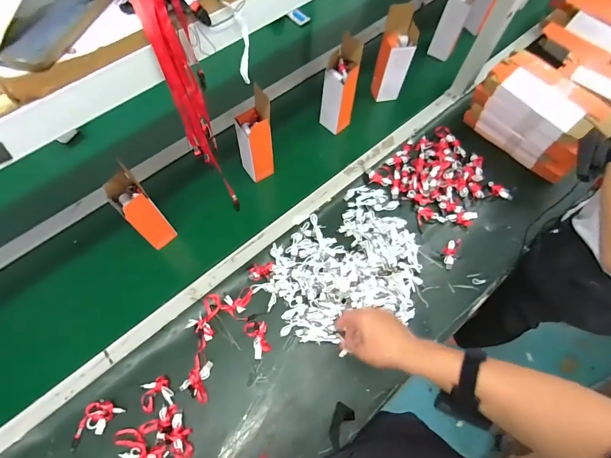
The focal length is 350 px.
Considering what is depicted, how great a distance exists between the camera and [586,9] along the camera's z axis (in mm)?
1079

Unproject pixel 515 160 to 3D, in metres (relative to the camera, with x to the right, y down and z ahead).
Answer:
(0.569, -0.187, 0.938)

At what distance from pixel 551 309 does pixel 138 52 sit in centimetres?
91.5

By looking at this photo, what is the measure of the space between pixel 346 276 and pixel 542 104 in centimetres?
59.0

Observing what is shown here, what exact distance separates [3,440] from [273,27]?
1.214 metres

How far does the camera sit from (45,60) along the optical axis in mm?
277

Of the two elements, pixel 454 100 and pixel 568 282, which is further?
pixel 454 100

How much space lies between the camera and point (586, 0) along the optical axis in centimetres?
107.7

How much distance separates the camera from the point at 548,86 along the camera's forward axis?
0.779m

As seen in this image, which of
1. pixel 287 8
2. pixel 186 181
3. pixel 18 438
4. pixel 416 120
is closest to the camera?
pixel 287 8

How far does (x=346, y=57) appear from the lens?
2.609 ft

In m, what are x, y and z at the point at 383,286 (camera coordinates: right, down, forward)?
(0.168, 0.124, 0.742)

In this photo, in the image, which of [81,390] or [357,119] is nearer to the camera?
[81,390]

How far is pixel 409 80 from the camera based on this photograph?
114.2 centimetres

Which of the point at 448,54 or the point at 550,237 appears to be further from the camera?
the point at 448,54

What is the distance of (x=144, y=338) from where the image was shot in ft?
2.351

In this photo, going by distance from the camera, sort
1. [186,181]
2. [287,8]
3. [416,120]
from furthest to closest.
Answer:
[416,120] > [186,181] > [287,8]

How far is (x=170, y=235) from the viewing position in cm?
77.9

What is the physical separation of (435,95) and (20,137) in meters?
1.155

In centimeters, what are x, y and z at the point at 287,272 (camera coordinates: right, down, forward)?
(-4.1, 9.6, 76.6)

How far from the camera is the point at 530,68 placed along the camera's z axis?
0.793m

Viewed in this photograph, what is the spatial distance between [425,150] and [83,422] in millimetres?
970

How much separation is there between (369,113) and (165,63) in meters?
0.809
